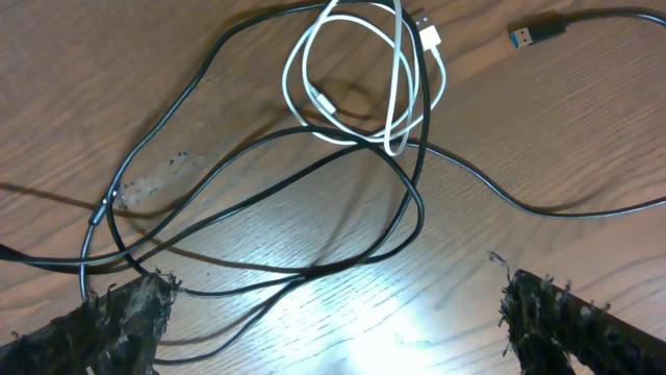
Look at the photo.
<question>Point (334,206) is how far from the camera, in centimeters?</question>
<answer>28.1 cm</answer>
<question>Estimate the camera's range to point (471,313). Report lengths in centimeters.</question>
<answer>31.6 cm</answer>
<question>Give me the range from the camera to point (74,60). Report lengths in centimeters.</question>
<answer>24.1 cm</answer>
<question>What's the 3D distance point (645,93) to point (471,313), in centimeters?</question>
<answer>23.5 cm</answer>
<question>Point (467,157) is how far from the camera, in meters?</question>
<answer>0.278 m</answer>
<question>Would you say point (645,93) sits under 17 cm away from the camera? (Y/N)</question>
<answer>N</answer>
